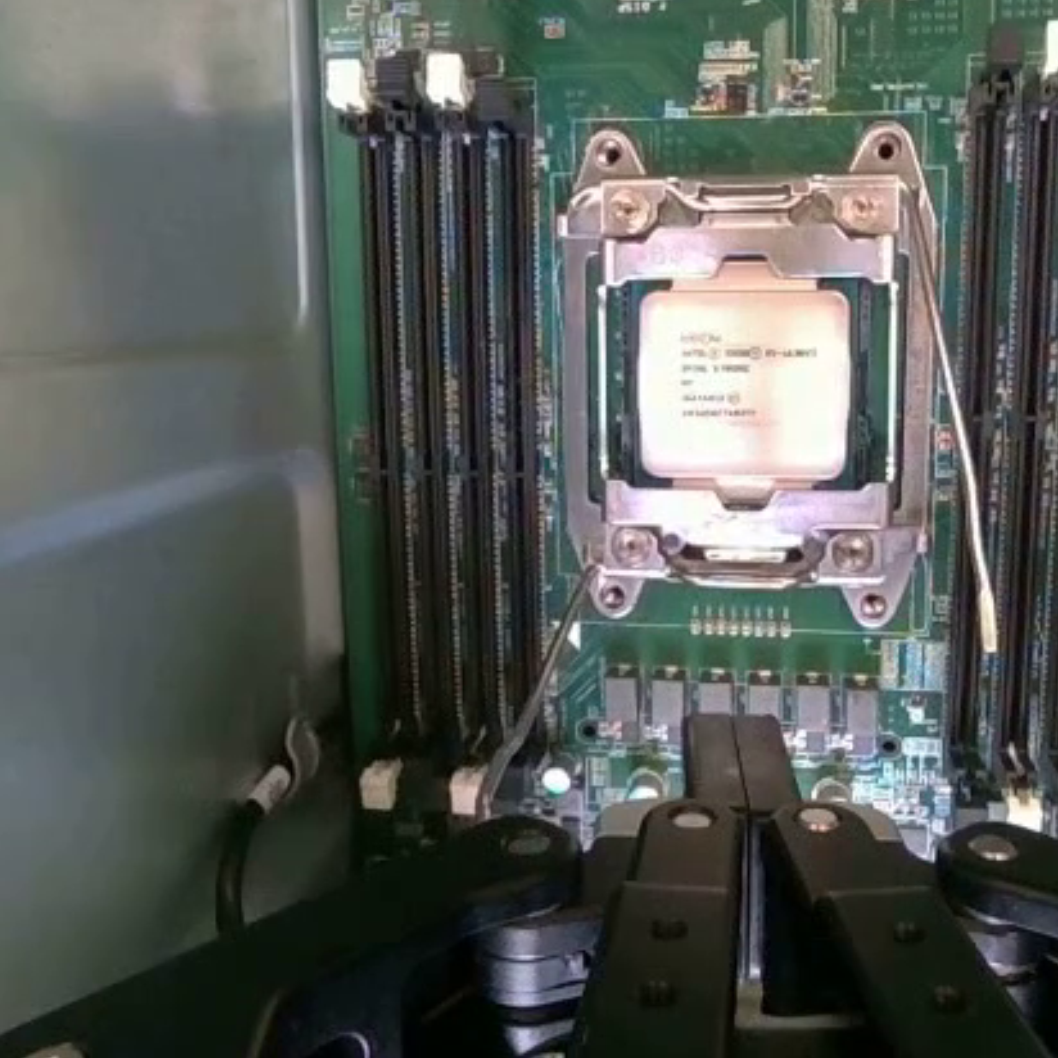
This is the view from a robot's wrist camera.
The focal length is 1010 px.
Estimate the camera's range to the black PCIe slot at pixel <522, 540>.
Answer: 22.1 cm
